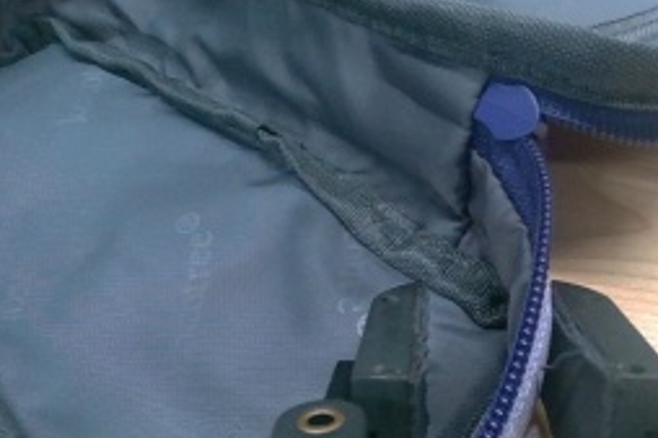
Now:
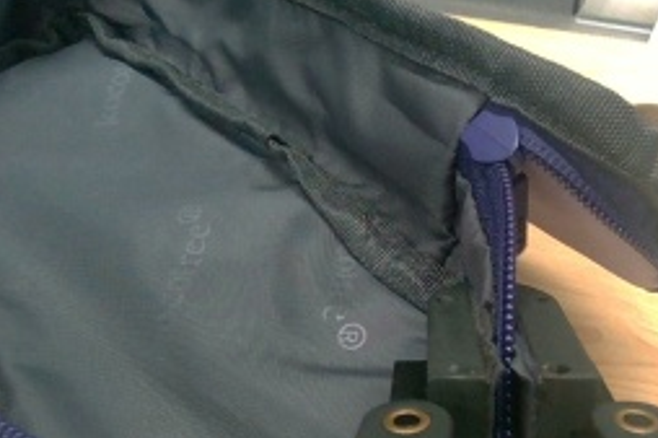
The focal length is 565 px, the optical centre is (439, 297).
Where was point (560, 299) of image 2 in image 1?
hidden
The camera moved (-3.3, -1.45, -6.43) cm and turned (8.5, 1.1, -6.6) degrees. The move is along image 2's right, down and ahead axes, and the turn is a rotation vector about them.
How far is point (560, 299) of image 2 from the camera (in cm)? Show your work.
Match in image 1: hidden, so can't triangulate
Estimated depth ≈ 22.2 cm
